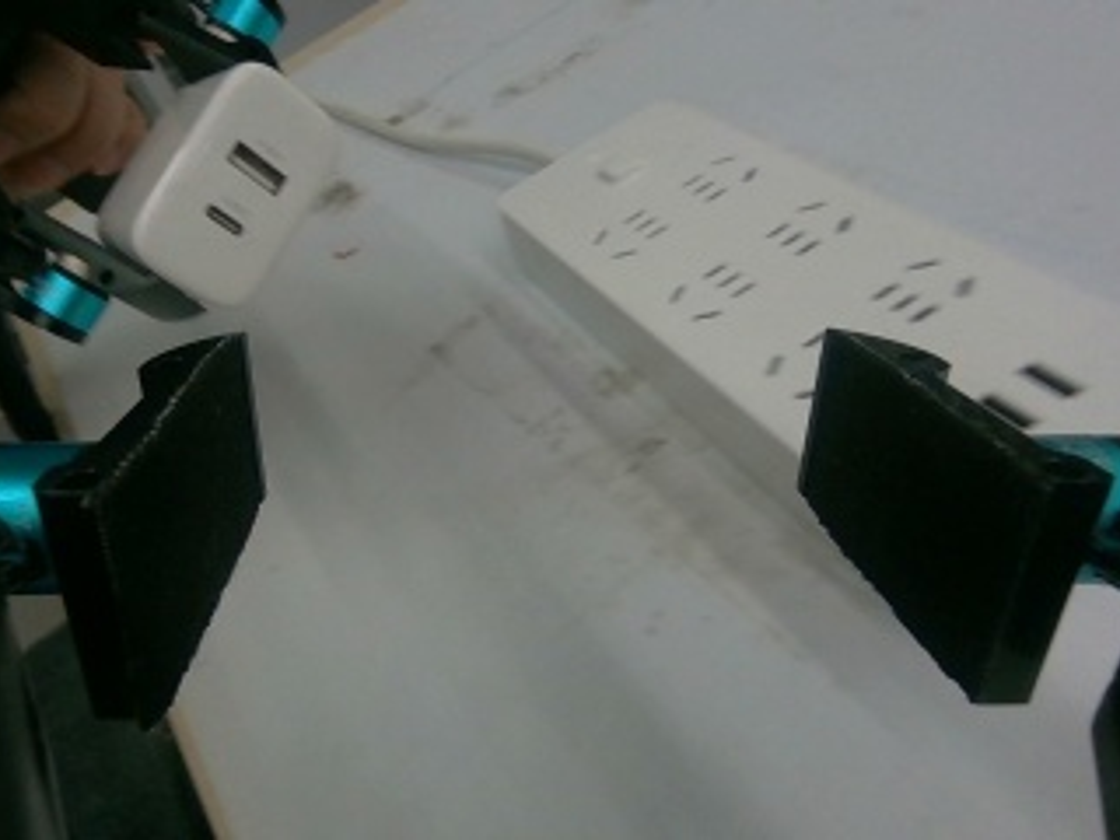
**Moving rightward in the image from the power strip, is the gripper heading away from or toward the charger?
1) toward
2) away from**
2) away from

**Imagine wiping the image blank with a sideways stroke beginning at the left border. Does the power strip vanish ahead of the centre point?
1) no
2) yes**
1) no

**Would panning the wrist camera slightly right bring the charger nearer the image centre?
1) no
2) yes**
1) no

